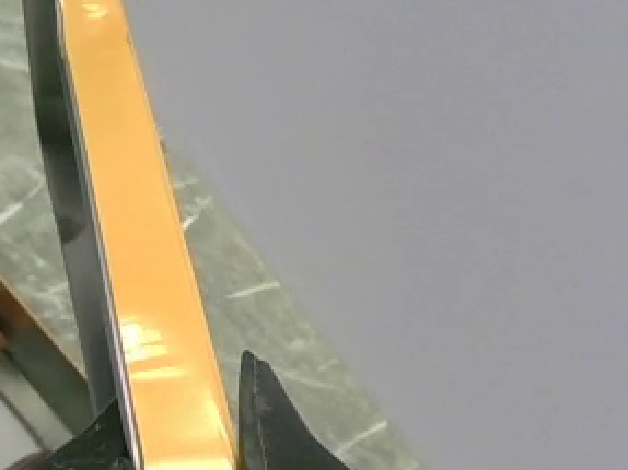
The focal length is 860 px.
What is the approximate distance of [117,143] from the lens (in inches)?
5.19

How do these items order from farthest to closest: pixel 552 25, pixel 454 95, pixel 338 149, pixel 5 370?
1. pixel 338 149
2. pixel 454 95
3. pixel 552 25
4. pixel 5 370

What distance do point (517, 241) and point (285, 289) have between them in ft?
0.656

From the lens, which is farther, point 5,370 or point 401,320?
point 401,320

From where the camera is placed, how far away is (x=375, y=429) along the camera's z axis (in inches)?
28.43

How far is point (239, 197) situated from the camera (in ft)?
2.346

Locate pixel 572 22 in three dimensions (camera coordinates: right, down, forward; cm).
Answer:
(15.8, -13.0, 55.0)

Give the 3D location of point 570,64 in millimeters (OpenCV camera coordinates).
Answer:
(160, -107, 561)

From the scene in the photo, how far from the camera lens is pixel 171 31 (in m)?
0.677

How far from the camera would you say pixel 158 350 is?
4.38 inches

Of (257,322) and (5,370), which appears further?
(257,322)

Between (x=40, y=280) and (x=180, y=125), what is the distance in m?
0.209

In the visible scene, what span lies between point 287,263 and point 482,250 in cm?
16.5

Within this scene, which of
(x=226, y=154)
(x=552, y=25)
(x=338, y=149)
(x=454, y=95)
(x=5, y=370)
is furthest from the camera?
(x=226, y=154)

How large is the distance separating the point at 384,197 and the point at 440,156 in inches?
2.25

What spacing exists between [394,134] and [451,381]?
208mm

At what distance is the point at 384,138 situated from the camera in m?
0.637

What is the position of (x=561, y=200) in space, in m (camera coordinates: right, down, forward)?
(0.165, -0.023, 0.599)

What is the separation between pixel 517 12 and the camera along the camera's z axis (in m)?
0.561

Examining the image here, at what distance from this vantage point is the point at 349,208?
2.214 feet

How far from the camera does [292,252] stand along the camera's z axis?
2.346 feet

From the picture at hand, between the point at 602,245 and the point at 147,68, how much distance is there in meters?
0.374

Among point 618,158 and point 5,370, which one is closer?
point 5,370
